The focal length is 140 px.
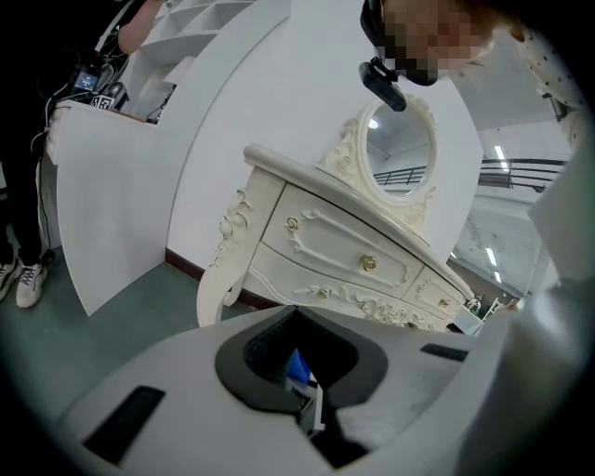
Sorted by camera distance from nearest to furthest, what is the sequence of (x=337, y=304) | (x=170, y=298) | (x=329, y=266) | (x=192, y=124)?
(x=329, y=266) < (x=337, y=304) < (x=192, y=124) < (x=170, y=298)

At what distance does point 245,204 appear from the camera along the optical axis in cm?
23.1

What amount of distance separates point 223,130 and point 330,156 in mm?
534

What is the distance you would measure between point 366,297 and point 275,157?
1.131 feet

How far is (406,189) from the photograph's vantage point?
0.638 metres

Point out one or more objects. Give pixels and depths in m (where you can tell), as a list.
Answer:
- oval mirror [399, 158]
- carved white dressing table [336, 246]: 0.240 m
- white panel [111, 195]

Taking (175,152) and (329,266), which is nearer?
(329,266)

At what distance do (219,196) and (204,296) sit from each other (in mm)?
534

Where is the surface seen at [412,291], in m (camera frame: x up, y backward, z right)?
(-0.150, -0.317, 0.326)

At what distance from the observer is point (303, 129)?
0.551 meters

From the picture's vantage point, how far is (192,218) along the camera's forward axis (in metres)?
0.666

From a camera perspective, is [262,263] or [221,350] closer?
[221,350]

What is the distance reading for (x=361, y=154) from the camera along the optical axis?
54.7 centimetres

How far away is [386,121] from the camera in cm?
53.3

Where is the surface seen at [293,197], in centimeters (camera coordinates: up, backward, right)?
(6.9, -23.1, -0.5)

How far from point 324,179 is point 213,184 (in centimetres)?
64.8

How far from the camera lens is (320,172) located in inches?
18.47

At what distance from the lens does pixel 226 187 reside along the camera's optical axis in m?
0.628
